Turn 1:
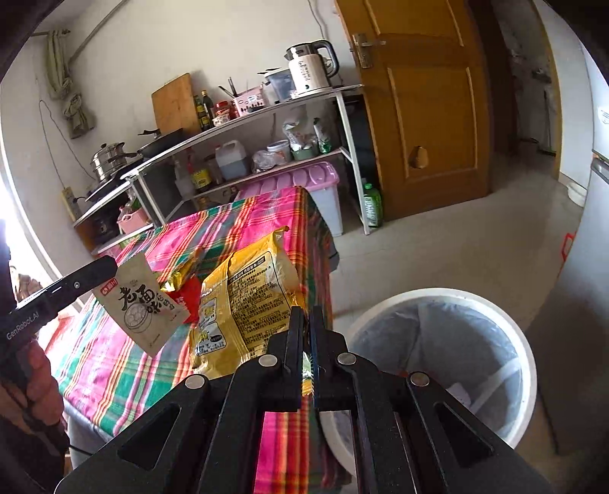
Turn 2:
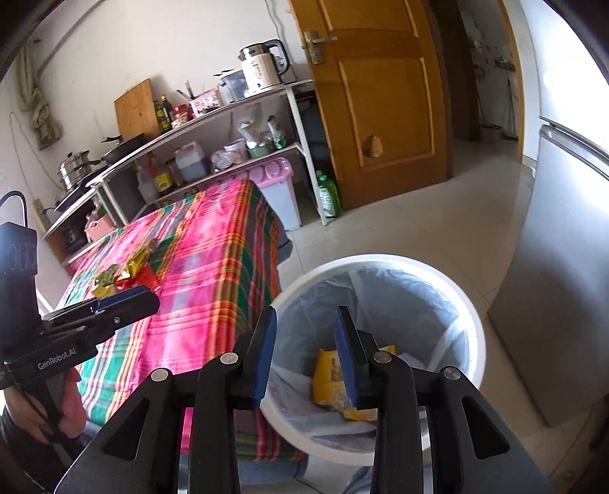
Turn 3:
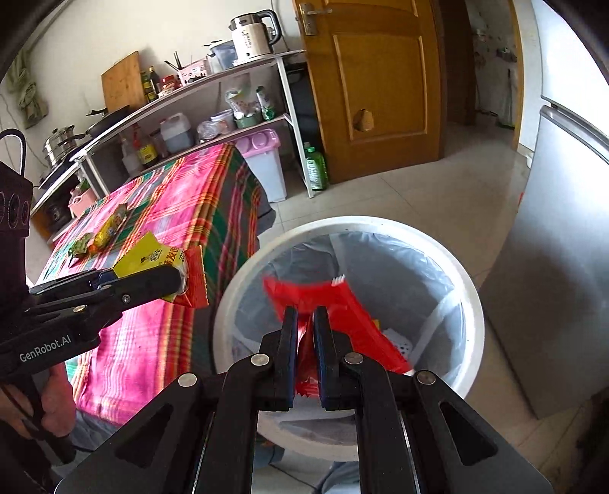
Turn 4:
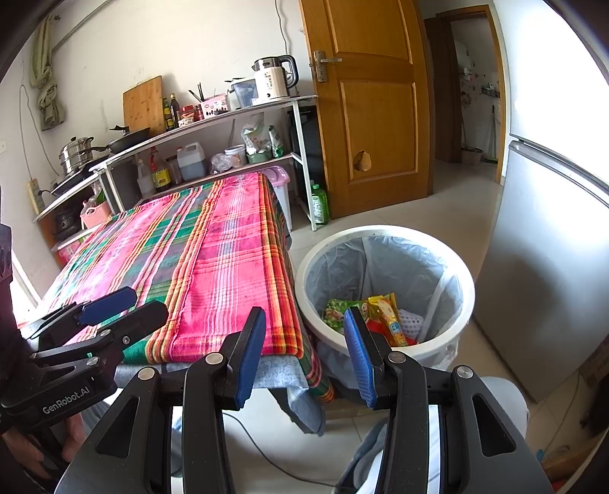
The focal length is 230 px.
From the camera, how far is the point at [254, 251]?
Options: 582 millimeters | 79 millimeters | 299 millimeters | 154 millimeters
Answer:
299 millimeters
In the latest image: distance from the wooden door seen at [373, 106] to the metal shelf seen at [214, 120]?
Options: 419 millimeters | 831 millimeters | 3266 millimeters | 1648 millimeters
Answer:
831 millimeters
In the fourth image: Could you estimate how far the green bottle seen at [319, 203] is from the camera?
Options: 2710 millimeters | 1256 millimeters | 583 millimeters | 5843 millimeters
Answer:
1256 millimeters
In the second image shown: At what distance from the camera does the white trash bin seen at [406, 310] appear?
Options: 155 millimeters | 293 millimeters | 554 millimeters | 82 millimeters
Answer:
293 millimeters
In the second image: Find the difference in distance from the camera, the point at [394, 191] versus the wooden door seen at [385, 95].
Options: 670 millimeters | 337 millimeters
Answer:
337 millimeters
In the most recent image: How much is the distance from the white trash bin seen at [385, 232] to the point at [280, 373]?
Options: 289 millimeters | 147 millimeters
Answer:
289 millimeters
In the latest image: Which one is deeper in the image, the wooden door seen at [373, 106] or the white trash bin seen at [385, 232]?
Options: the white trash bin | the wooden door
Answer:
the wooden door
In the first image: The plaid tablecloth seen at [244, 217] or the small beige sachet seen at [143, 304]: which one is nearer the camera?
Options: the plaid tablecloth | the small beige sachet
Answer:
the small beige sachet
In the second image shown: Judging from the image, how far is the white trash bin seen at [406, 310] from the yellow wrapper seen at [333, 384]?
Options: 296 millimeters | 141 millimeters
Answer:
141 millimeters
